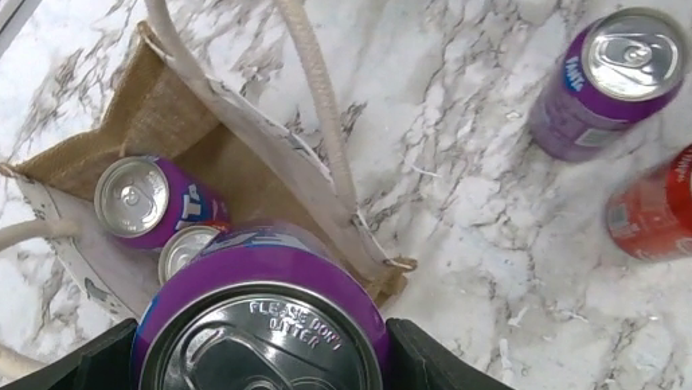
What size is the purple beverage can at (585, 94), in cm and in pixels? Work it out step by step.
True span ≈ 11.3 cm
Endpoints: (531, 133), (680, 28)
Span in pixels = √((680 − 531)² + (133 − 28)²) = 182 px
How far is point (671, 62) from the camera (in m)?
0.29
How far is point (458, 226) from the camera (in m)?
0.41
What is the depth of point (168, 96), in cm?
35.3
